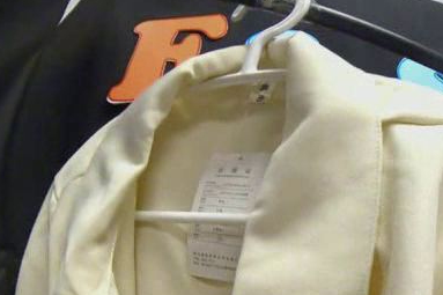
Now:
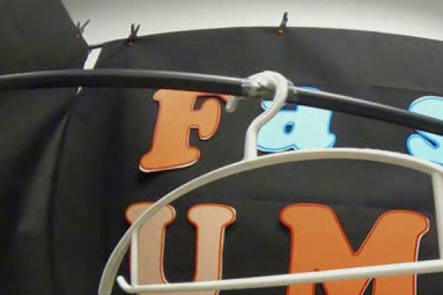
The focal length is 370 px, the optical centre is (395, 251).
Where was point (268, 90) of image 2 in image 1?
[287, 3]
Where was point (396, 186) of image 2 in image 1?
hidden
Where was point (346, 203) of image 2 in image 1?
hidden
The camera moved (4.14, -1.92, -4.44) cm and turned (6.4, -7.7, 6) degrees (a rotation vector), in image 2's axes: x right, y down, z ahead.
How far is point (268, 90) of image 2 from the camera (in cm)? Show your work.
In image 1: (287, 3)
Lens distortion: too large to triangulate
Estimated depth ~ 28.4 cm
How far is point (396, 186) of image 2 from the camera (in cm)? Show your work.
In image 1: hidden, so can't triangulate
Estimated depth ~ 101.0 cm
